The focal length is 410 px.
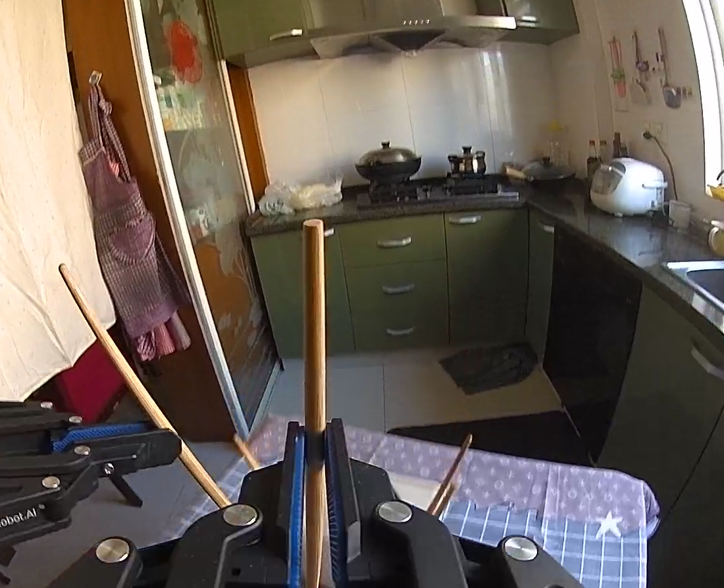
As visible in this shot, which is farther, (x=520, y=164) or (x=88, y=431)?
(x=520, y=164)

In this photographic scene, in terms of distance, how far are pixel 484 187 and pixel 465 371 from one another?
35.04 inches

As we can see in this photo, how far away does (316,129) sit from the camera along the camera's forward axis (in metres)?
2.12

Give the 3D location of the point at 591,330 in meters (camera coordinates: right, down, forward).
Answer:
(0.794, 0.103, 1.233)

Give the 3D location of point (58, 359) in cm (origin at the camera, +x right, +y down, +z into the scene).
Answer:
(-86.9, 17.0, 91.7)

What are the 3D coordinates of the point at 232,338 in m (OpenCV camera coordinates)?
(-0.511, 0.171, 1.544)

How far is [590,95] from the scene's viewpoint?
65.43 inches

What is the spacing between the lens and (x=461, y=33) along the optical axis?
5.331ft

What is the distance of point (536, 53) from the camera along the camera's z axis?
190.9cm

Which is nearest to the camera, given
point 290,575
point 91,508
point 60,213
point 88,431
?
point 290,575

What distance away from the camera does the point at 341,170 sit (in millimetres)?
2203

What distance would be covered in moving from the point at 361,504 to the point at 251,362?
175.0cm

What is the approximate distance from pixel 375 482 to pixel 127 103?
1.41 m

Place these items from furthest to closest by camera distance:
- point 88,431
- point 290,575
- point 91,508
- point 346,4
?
point 346,4 → point 91,508 → point 88,431 → point 290,575

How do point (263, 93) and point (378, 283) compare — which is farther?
point (263, 93)

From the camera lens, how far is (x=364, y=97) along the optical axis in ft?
6.73

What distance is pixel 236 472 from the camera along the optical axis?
0.54 m

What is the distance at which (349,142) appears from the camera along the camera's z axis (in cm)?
214.8

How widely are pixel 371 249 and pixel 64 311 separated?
4.188 ft

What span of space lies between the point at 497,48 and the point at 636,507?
7.582 feet

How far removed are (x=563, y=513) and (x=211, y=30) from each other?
2156mm

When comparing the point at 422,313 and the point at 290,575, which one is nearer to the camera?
the point at 290,575

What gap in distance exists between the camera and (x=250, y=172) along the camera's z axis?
197.8cm
